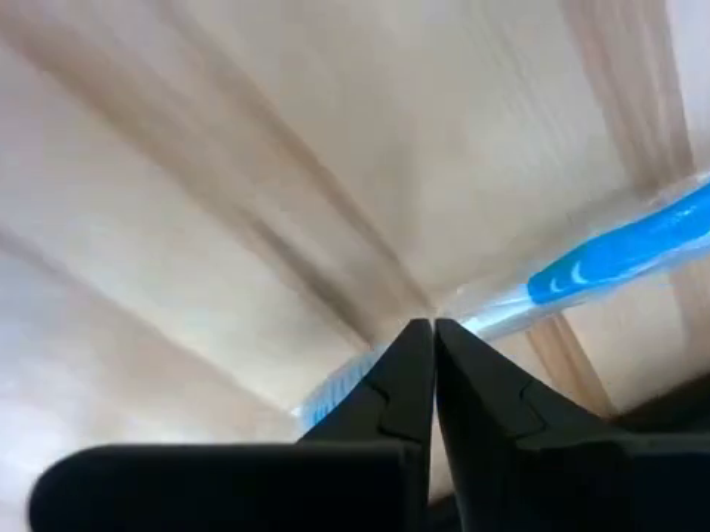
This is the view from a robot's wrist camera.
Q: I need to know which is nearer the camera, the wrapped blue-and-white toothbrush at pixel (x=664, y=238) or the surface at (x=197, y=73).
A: Going with the surface at (x=197, y=73).
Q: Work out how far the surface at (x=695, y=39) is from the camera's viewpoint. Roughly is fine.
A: It's about 91 millimetres away.
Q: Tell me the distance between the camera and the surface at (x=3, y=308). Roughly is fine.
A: It's roughly 113 millimetres from the lens.
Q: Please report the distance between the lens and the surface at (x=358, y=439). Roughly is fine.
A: Roughly 58 millimetres from the viewpoint.
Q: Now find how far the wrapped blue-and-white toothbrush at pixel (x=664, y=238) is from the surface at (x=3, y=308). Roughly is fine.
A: Around 160 millimetres.
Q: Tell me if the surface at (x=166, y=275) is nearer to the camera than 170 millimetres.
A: yes
